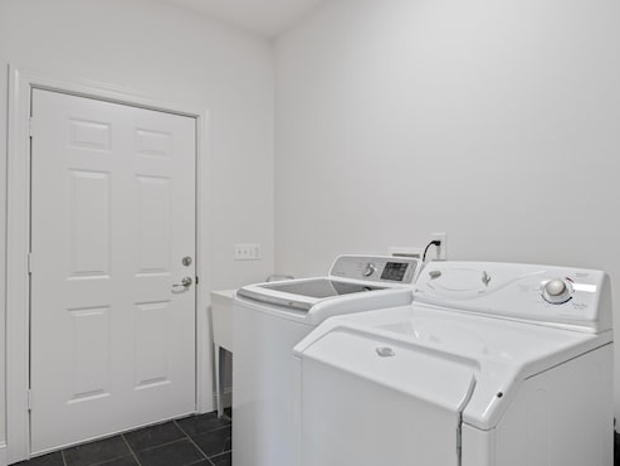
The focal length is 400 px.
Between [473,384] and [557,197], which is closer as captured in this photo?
[473,384]

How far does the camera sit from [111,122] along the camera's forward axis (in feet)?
8.22

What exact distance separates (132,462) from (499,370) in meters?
2.09

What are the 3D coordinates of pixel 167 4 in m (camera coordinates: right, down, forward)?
(-0.90, -1.46, 2.66)

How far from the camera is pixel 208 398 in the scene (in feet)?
9.02

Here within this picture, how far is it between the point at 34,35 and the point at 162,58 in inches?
25.6

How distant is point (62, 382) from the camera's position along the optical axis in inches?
91.9

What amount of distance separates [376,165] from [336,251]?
0.59 metres

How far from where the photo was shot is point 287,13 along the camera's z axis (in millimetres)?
2720

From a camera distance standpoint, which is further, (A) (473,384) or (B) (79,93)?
(B) (79,93)

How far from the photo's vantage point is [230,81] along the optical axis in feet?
9.55

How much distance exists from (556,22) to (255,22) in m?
2.04

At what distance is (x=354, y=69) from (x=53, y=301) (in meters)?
2.13

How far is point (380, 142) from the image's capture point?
2.17 metres

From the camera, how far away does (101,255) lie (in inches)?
96.7

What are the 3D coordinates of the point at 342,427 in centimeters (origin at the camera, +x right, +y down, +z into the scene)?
(9, 50, 102)

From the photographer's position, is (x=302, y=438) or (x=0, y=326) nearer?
(x=302, y=438)

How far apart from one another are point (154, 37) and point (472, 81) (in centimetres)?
199

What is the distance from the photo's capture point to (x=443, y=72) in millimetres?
1829

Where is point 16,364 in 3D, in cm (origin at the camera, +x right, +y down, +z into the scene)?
(-151, 68, 221)

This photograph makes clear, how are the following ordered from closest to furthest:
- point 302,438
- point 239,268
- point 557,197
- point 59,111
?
point 302,438 → point 557,197 → point 59,111 → point 239,268

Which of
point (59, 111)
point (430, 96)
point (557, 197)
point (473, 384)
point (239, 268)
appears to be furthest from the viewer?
point (239, 268)

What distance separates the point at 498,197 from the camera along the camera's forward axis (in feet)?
5.25
